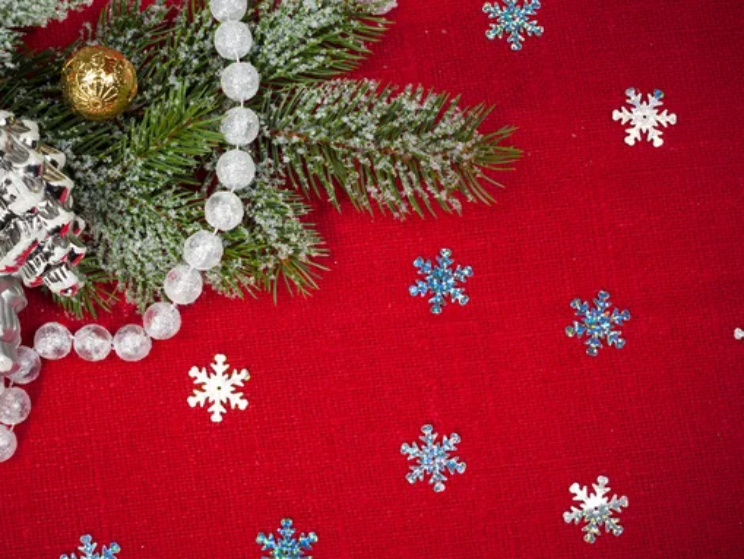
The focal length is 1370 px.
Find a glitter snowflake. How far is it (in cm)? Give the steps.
Pixel: (595, 509)
Edges: (576, 483), (617, 536)
Span in pixels = sqrt((617 - 576)^2 + (536 - 483)^2) = 67 px
True span ≈ 2.5 cm
Distance from the camera = focal length * true span / span in pixels = 1370 * 2.5 / 67 = 51.1 cm
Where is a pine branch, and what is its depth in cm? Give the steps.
Pixel: (383, 145)
Edges: (266, 128), (518, 157)
Span in pixels = sqrt((518 - 266)^2 + (157 - 128)^2) = 254 px
True span ≈ 8.6 cm
Distance from the camera = focal length * true span / span in pixels = 1370 * 8.6 / 254 = 46.4 cm
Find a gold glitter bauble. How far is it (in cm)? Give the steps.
Pixel: (98, 82)
Edges: (65, 63), (130, 101)
Span in pixels = sqrt((130 - 65)^2 + (101 - 63)^2) = 75 px
True span ≈ 2.4 cm
Distance from the camera = focal length * true span / span in pixels = 1370 * 2.4 / 75 = 43.8 cm
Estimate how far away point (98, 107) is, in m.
0.441
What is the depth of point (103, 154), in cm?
45.1
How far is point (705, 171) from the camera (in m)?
0.518
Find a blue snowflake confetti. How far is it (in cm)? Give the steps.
Pixel: (440, 281)
Edges: (414, 264), (468, 297)
Span in pixels = sqrt((468 - 414)^2 + (297 - 264)^2) = 63 px
True span ≈ 2.4 cm
Distance from the camera = focal length * true span / span in pixels = 1370 * 2.4 / 63 = 52.2 cm
